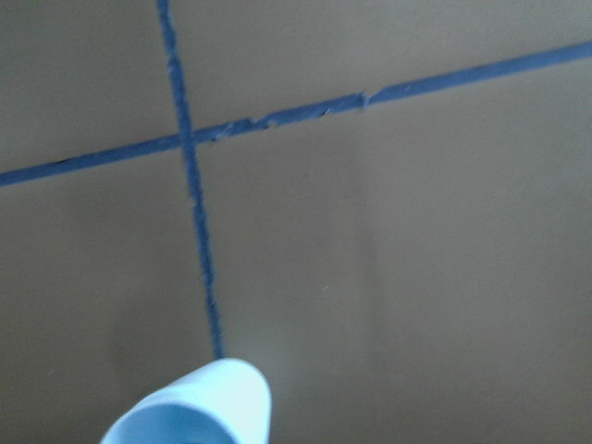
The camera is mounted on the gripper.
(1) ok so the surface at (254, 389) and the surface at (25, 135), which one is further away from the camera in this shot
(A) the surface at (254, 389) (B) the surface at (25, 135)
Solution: B
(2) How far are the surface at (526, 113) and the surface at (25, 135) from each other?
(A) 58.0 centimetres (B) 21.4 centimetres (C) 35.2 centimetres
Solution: C
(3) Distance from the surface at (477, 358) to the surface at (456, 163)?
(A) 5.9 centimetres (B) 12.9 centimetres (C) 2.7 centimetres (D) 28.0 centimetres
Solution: B
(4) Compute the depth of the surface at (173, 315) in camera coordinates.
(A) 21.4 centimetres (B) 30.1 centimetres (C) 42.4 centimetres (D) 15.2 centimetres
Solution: B
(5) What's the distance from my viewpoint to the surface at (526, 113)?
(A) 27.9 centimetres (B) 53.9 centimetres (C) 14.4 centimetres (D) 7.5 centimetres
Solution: A
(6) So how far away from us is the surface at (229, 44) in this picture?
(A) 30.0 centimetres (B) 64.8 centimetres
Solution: A
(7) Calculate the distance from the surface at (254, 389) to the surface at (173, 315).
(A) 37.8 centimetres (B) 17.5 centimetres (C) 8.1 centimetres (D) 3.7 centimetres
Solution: C
